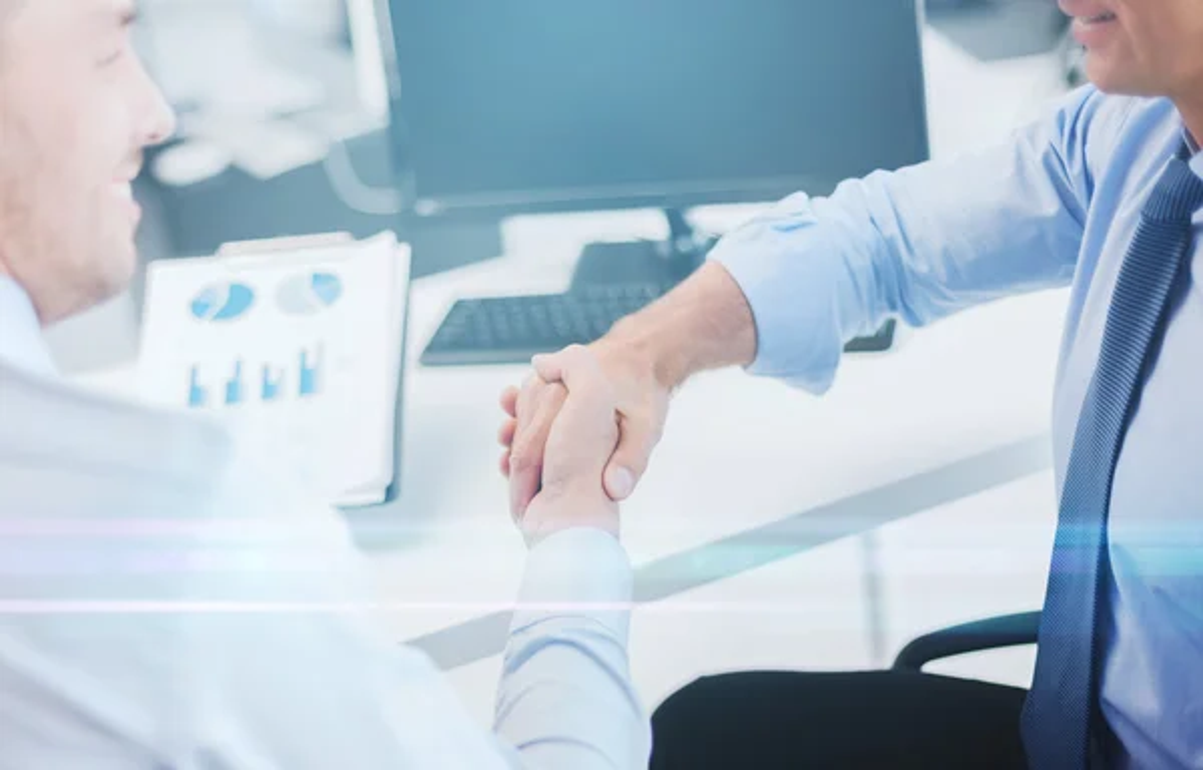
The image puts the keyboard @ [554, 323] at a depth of 1.68m.
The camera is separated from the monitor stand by 1.81m.
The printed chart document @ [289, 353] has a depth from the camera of 1.55m.
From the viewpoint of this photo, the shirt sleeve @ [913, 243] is 1.51m away.
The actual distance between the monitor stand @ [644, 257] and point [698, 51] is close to 0.22m.
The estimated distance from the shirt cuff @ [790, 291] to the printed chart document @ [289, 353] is 0.42m.
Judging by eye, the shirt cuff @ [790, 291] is 1.50m from the camera.
